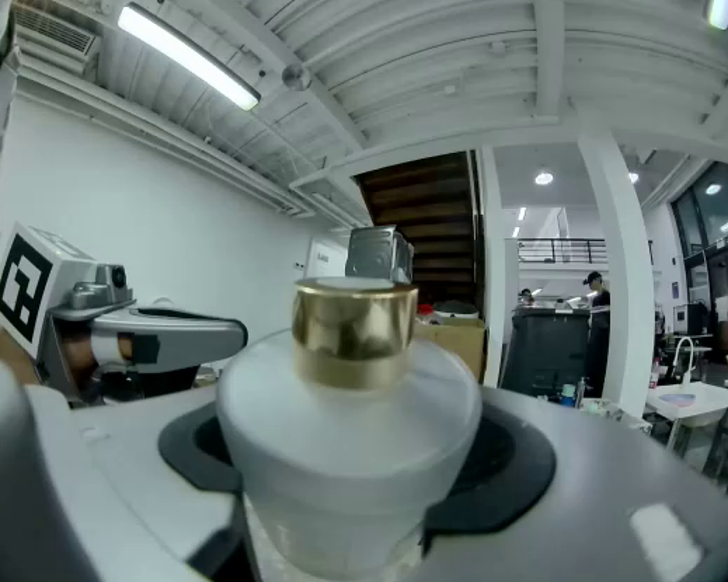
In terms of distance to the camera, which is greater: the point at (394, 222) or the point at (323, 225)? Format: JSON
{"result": "point at (323, 225)"}

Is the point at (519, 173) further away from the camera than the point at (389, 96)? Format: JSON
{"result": true}

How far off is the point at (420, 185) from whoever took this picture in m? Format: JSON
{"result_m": 2.20}

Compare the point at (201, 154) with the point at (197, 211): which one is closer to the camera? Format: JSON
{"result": "point at (201, 154)"}

